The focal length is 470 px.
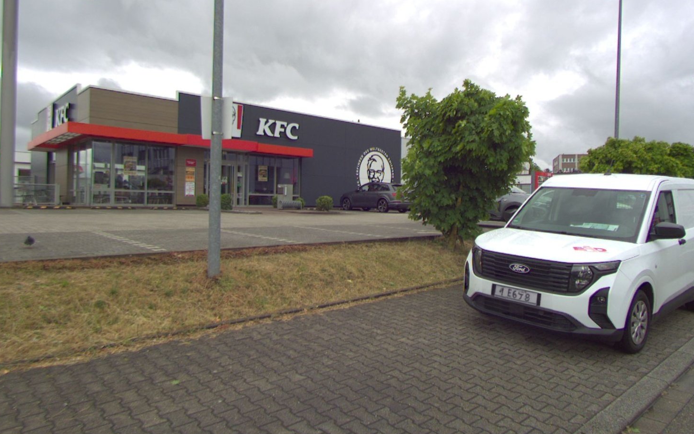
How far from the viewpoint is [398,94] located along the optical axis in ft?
30.2

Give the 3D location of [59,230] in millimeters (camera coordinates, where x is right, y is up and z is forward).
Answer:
(-5762, -248, 9367)

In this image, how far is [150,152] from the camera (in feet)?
74.4

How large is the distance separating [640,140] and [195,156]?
19.3m

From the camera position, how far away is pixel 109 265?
5.39 meters

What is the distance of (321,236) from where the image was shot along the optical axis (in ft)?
30.9

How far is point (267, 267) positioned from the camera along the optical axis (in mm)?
6379

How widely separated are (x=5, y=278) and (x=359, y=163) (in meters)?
28.1

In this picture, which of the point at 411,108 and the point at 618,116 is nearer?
the point at 411,108

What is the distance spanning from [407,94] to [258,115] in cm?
1880

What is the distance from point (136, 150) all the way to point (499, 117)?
63.1 feet

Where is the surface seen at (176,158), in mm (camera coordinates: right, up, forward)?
(-8611, 2812, 23538)

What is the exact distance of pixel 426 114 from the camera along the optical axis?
9.23 meters

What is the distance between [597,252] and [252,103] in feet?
78.6

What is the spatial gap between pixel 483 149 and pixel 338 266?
121 inches

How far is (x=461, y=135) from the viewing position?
7.80 m

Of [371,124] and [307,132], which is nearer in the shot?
[307,132]

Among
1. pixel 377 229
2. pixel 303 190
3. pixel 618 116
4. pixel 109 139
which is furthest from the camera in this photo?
pixel 303 190

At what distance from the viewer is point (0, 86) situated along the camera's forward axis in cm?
1784

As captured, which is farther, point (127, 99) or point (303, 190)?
point (303, 190)

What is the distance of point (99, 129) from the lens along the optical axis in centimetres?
2001

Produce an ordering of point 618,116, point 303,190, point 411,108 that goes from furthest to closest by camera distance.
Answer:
point 303,190, point 618,116, point 411,108

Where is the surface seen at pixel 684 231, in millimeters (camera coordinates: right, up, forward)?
(3948, -163, 5615)
